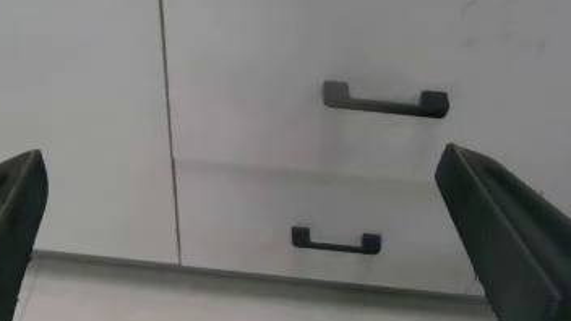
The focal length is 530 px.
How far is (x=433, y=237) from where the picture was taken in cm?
63.1

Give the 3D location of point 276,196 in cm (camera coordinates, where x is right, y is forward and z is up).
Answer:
(-1.2, 57.8, -4.0)

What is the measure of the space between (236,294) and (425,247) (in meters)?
0.288

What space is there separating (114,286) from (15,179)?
70.8 cm

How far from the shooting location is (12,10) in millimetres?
405

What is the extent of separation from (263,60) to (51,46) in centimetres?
18.1

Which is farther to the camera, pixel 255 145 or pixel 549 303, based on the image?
pixel 255 145

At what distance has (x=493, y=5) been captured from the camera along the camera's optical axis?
1.358ft

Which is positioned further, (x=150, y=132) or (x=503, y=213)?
(x=150, y=132)

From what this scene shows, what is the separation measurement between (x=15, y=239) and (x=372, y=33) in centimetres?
36.9

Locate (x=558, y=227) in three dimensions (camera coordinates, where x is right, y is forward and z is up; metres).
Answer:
(0.049, 0.102, -0.012)

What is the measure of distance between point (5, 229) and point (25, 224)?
0.011 m

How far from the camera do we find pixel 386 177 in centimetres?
55.3

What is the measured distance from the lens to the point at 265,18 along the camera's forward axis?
417 millimetres

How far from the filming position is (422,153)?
526mm

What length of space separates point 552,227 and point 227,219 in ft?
1.712

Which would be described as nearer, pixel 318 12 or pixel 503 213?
pixel 503 213

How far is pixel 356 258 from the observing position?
2.182 feet

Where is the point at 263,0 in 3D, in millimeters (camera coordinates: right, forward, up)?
(-18, 406, 120)

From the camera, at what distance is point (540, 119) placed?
1.634 ft

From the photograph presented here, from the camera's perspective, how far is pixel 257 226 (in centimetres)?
61.7

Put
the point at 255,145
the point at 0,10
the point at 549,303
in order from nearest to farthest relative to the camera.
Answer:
the point at 549,303
the point at 0,10
the point at 255,145

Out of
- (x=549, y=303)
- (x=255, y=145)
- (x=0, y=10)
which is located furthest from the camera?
(x=255, y=145)
